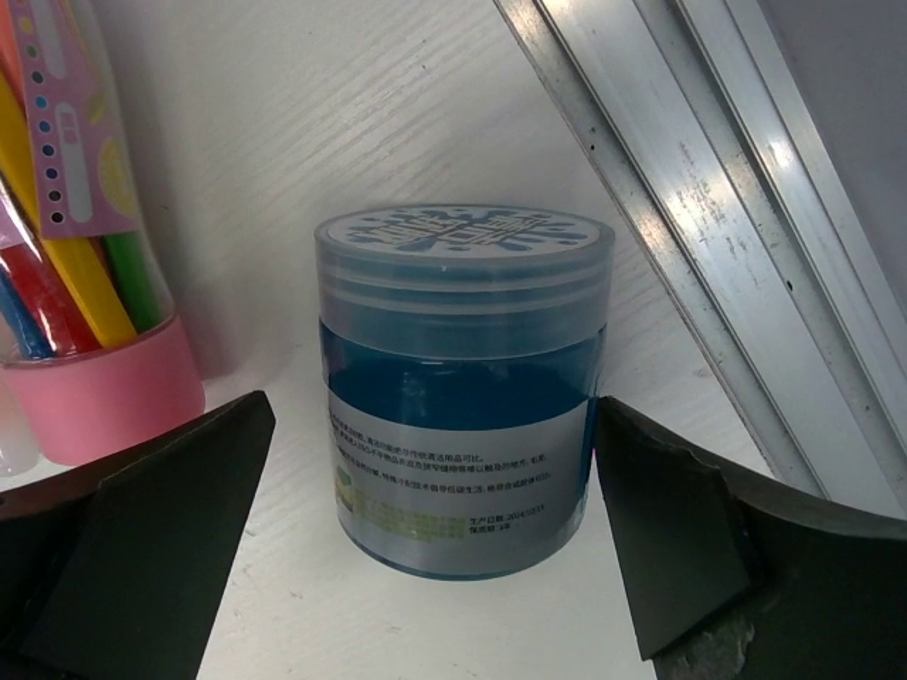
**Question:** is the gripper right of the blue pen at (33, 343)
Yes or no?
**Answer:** Yes.

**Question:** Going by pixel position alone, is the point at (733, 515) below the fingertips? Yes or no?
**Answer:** Yes.

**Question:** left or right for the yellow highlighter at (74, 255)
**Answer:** Left.

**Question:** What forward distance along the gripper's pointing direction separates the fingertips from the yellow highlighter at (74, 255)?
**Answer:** 1.2 centimeters.

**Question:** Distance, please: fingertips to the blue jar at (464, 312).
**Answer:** 5.6 centimeters.

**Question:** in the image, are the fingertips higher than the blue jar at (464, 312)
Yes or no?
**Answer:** No.

